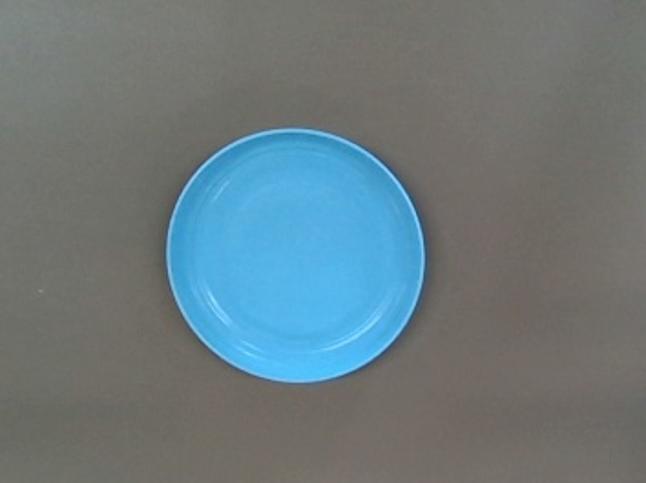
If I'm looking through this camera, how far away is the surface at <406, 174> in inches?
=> Roughly 22.2 inches from the viewpoint.
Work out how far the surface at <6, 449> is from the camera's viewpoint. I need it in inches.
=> The camera is 24.3 inches from the surface at <6, 449>.
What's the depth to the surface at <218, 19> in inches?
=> It's roughly 21.9 inches from the lens.
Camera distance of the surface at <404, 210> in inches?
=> The camera is 21.8 inches from the surface at <404, 210>.
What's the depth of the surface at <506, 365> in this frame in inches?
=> I'd say 22.9 inches.
